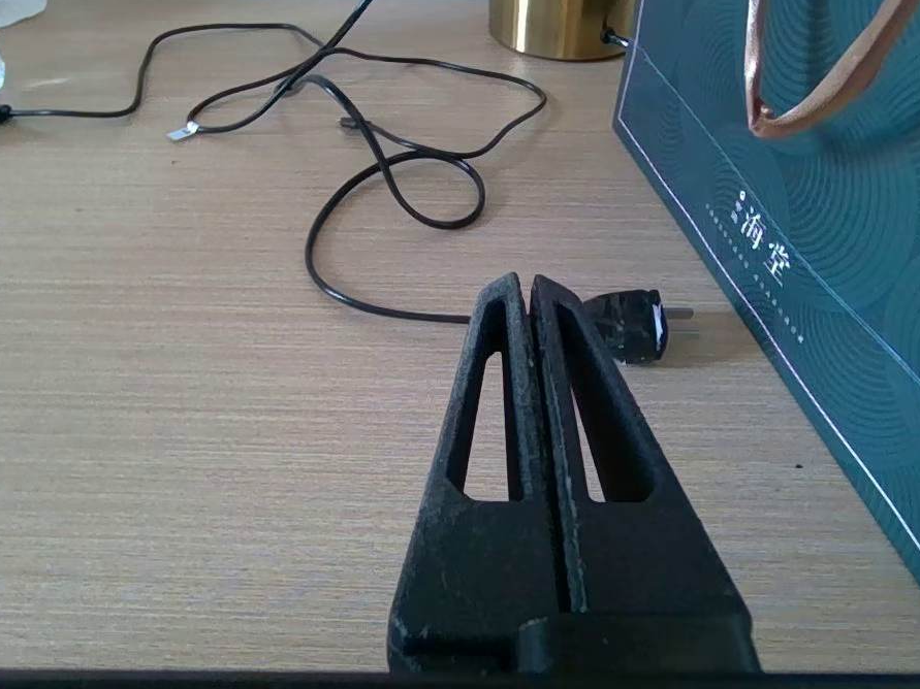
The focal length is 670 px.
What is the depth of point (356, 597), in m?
0.222
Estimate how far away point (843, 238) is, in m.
0.230
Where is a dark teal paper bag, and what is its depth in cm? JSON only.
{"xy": [906, 231], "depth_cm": 20.2}
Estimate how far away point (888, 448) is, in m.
0.226
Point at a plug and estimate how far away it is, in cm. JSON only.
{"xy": [635, 321], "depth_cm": 28.2}
